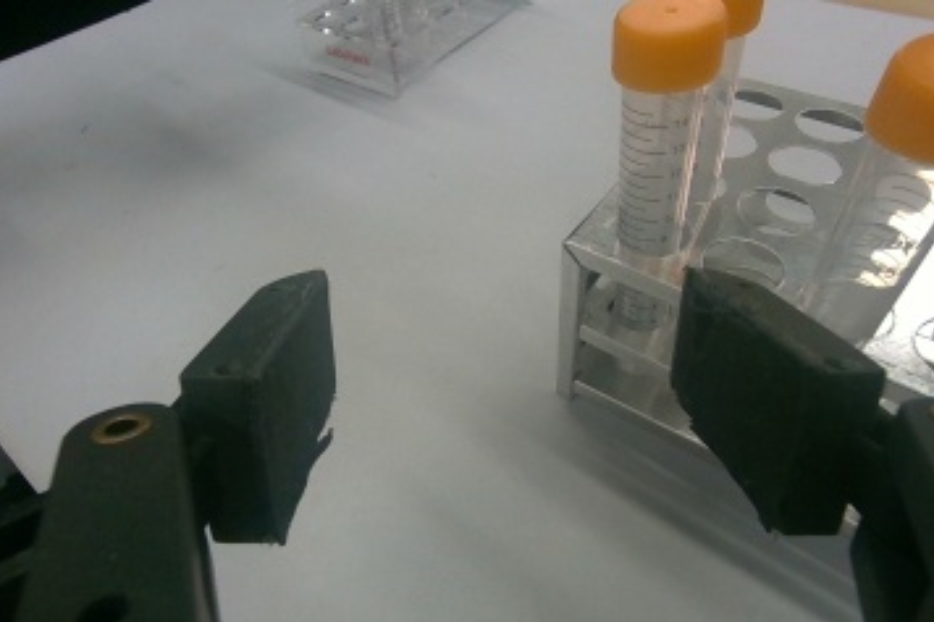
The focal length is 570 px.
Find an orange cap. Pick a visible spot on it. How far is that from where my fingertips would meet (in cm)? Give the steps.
Where the fingertips would meet: pixel (508, 348), depth ~ 11.2 cm
Orange cap: pixel (670, 32), depth ~ 10.2 cm
Ahead = object depth - fingertip depth = 10.2 - 11.2 = -1.0 cm
Right of the fingertips ~ 2.8 cm
Down from the fingertips ~ -5.7 cm
Distance = sqrt(ahead**2 + right**2 + down**2) = sqrt((-1.0)**2 + 2.8**2 + (-5.7)**2) = 6.4 cm
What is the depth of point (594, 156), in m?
0.292
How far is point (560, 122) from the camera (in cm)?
31.4
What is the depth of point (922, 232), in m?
0.100
